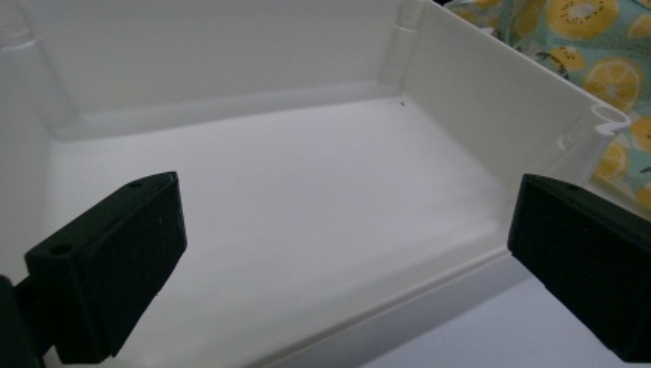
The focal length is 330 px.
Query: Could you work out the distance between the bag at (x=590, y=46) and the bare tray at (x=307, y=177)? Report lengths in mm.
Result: I'd say 270 millimeters.
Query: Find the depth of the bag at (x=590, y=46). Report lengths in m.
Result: Roughly 0.282 meters.
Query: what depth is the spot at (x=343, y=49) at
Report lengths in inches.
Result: The camera is 11.2 inches from the spot at (x=343, y=49).
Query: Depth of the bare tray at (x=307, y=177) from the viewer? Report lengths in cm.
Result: About 22.4 centimeters.
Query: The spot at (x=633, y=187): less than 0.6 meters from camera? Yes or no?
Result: yes
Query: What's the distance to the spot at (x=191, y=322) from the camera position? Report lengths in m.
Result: Around 0.149 meters.
